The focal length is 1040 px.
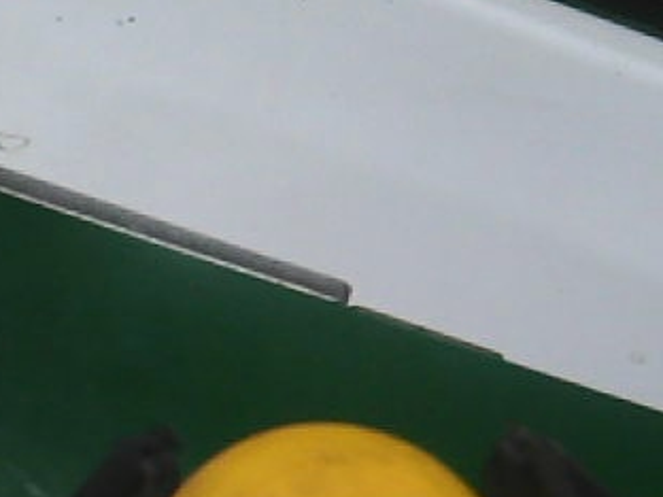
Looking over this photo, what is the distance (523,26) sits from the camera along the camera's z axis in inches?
13.14

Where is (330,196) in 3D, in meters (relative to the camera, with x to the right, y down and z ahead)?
(0.000, -0.015, 0.292)

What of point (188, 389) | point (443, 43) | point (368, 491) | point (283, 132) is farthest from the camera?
point (443, 43)

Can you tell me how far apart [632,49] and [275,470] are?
27.2cm

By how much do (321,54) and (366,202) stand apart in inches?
1.99

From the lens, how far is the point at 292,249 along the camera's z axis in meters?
0.282

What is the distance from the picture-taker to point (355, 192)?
0.294 m

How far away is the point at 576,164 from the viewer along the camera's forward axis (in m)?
0.315

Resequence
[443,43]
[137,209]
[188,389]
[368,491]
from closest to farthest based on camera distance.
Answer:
[368,491] < [188,389] < [137,209] < [443,43]

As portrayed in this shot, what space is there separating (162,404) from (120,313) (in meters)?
0.019

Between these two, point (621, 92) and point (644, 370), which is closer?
point (644, 370)

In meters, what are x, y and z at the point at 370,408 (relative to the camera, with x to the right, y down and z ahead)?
(0.007, 0.030, 0.191)

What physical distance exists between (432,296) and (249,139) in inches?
2.67

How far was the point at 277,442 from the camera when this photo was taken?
10.9cm

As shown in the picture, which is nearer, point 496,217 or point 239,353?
point 239,353

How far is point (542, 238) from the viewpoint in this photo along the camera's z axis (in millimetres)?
301

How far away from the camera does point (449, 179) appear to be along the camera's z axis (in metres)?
0.303

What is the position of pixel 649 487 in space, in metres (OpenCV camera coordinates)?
(0.060, 0.045, 0.197)

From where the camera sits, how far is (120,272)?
192mm

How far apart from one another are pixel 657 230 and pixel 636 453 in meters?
0.126

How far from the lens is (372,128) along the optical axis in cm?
30.5

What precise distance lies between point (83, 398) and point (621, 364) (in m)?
0.163

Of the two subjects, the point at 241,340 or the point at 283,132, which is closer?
the point at 241,340
